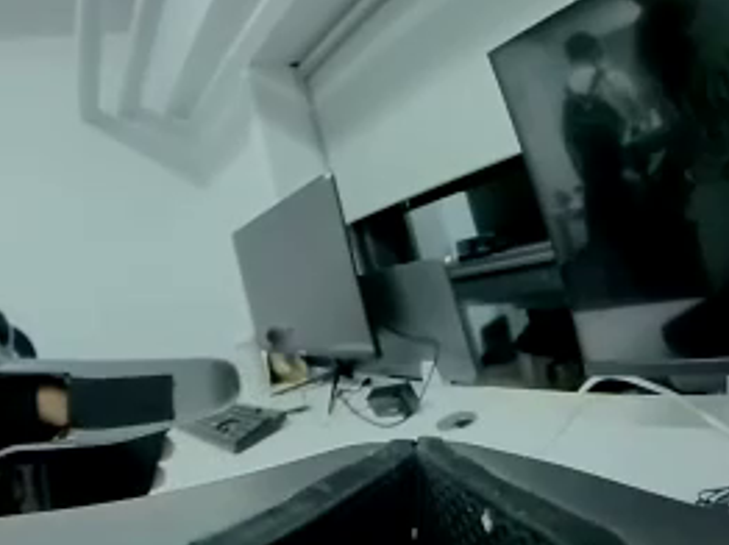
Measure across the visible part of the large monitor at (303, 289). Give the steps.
Physical size ≈ 36.4 cm
Edges: (281, 200), (320, 357)
Size in the image = √((320 - 281)² + (357 - 200)²) = 162 px
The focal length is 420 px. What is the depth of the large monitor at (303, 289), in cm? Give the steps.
Depth = focal length × physical size / size in the image = 420 × 36.4 / 162 = 94.4 cm
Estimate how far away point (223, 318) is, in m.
1.83
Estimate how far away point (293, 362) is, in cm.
114.7
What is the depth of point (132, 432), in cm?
14.0
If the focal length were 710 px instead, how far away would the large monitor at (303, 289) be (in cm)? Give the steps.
Depth = focal length × physical size / size in the image = 710 × 36.4 / 162 = 159.5 cm
